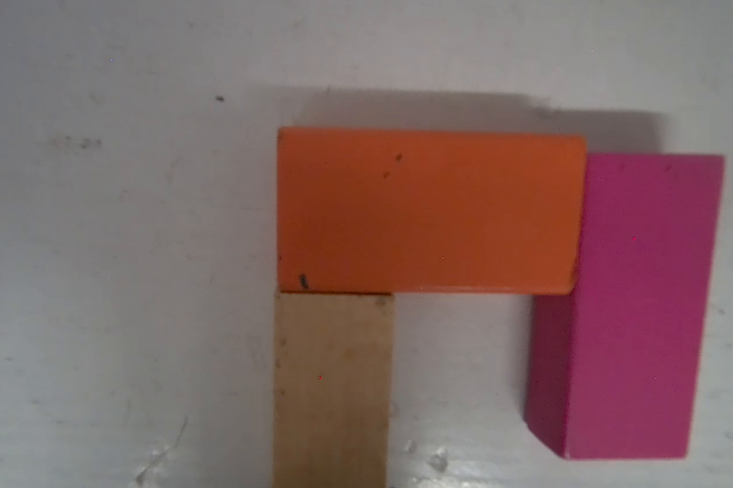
the orange block near (427, 209) span (cm):
5.9
distance the wood bar near (331, 392) to the magenta block near (628, 307) (cm):
6.2
